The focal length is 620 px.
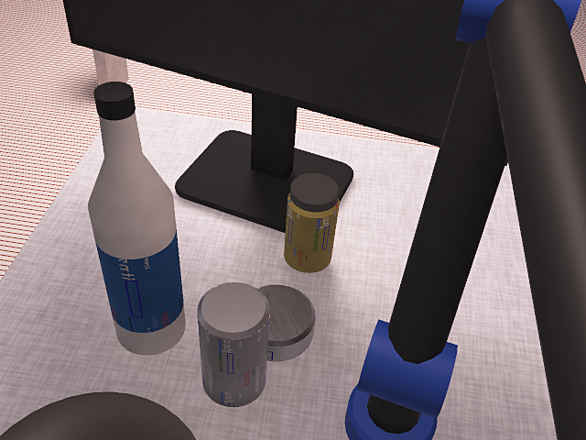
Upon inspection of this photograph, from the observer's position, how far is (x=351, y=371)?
2.165ft

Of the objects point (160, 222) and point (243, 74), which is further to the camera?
point (243, 74)

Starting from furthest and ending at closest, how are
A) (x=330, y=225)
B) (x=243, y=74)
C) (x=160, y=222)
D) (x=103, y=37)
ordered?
(x=103, y=37)
(x=243, y=74)
(x=330, y=225)
(x=160, y=222)

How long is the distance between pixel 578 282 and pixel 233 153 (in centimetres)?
68.6

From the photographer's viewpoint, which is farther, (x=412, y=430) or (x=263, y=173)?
(x=263, y=173)

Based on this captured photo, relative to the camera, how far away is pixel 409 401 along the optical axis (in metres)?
0.516

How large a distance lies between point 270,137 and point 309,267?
197mm

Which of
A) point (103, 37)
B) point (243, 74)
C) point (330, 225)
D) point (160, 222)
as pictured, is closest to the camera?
point (160, 222)

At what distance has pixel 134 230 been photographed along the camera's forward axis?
21.04 inches

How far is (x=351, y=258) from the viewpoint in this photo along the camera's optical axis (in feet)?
2.568

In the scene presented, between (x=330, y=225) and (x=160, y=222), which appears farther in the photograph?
(x=330, y=225)

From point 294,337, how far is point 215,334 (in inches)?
5.01

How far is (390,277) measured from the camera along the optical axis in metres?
0.763

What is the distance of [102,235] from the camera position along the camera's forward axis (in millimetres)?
545

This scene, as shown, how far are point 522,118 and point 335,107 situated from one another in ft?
1.387

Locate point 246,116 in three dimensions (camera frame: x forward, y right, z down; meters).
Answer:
(2.410, -0.181, -0.403)

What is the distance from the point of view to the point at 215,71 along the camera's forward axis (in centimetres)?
78.9

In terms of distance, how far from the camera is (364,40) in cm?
68.1

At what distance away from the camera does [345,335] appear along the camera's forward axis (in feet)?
2.279

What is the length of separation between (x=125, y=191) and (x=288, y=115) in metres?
0.329

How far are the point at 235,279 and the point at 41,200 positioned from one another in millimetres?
1459

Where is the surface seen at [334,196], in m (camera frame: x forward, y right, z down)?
(0.688, 0.047, -0.026)

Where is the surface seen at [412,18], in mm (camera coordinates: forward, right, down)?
(644, 125, -210)
